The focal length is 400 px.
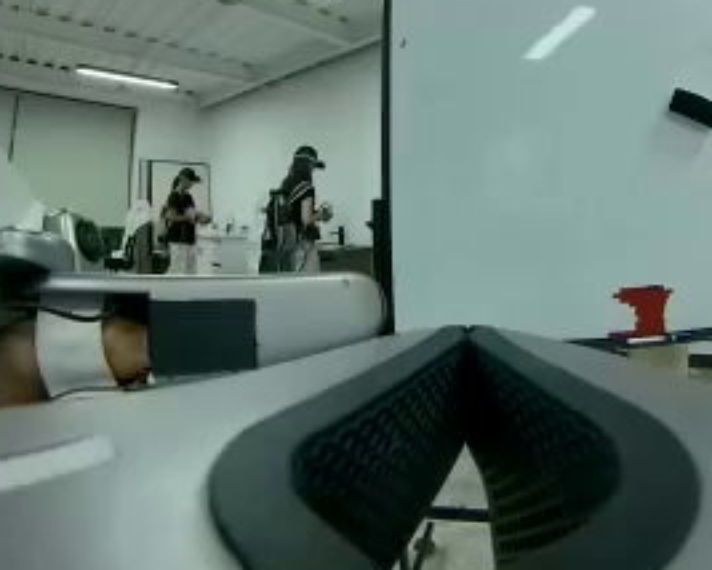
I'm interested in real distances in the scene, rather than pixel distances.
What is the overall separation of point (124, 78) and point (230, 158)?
5.016 feet

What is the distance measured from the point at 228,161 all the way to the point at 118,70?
1662mm

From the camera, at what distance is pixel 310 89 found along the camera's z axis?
4.036 metres

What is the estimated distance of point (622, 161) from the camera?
0.632m

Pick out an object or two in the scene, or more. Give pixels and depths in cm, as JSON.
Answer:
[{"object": "eraser", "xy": [697, 113], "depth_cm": 52.9}]

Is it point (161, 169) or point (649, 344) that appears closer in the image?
point (649, 344)

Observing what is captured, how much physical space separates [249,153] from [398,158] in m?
4.212

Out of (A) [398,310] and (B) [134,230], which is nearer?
(A) [398,310]

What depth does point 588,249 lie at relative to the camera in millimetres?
695

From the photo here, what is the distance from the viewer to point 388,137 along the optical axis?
32.19 inches

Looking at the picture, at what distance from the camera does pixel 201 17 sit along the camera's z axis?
327.0 centimetres

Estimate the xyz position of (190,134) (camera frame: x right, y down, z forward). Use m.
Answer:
(-2.211, -1.791, 5.038)

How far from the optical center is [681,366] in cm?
97.6

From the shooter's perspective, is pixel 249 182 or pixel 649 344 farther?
pixel 249 182

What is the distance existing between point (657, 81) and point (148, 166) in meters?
6.005

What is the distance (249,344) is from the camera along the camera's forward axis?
127mm

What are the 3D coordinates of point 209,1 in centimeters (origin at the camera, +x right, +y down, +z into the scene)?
(-142.2, -227.8, 295.0)

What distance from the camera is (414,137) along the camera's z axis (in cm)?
79.3
